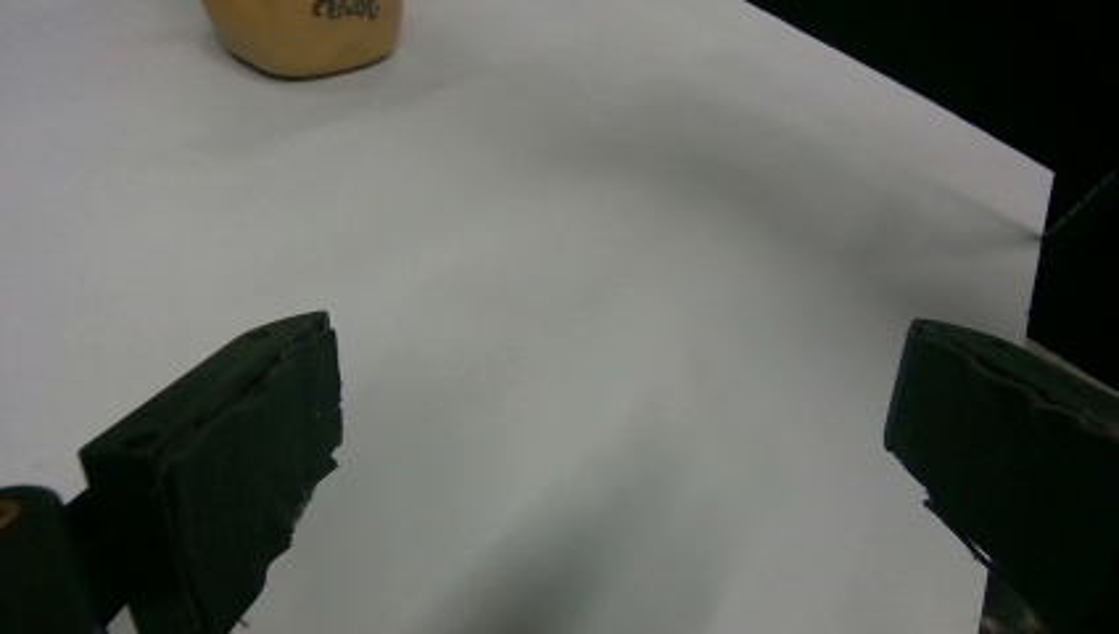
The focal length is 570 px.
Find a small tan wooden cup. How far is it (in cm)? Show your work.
Pixel: (296, 38)
Edges: (220, 39), (397, 39)
Span in pixels = 397 - 220 = 177 px
Real span: about 7.4 cm
Distance = focal length * real span / span in pixels = 570 * 7.4 / 177 = 23.8 cm
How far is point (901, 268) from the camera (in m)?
0.276
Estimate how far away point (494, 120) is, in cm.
26.8
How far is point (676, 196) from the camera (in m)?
0.265
